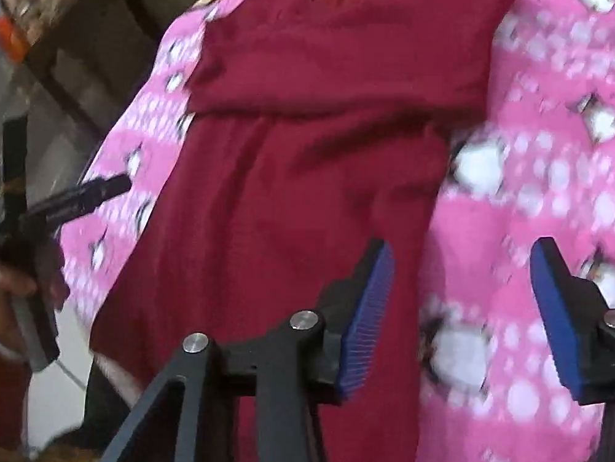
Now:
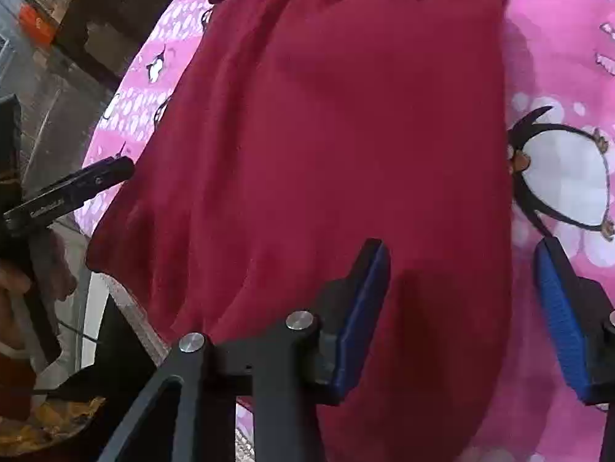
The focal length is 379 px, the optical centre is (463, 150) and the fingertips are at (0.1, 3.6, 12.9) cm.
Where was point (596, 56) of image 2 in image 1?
[492, 269]
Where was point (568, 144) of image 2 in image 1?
[463, 337]
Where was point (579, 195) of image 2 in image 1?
[467, 371]
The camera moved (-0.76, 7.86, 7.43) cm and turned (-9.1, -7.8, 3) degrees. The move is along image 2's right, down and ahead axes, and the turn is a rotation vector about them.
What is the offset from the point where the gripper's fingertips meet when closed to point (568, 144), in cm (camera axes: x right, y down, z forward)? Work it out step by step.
Same point in image 1: (463, 337)
Lens distortion: too large to triangulate
Depth by eye ≈ 14.4 cm
Right of the camera = (x - centre x) × depth / focal length = (568 - 463) × 14.4 / 379 = 4.0 cm
Down from the camera = (y - centre y) × depth / focal length = (144 - 150) × 14.4 / 379 = -0.2 cm
Offset = (right, down, depth) - fingertips = (4.0, -0.2, 14.4) - (0.1, 3.6, 12.9) = (3.9, -3.8, 1.5) cm
If I closed now, would that point be between the fingertips? no
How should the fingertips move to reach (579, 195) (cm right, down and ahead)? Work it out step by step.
Same point in image 1: (467, 371)
Lens distortion: too large to triangulate
Depth by eye ≈ 13.4 cm
Right of the camera = (x - centre x) × depth / focal length = (579 - 463) × 13.4 / 379 = 4.1 cm
Down from the camera = (y - centre y) × depth / focal length = (195 - 150) × 13.4 / 379 = 1.6 cm
Offset = (right, down, depth) - fingertips = (4.1, 1.6, 13.4) - (0.1, 3.6, 12.9) = (4.0, -2.0, 0.5) cm
If I closed now, would that point be between the fingertips? no
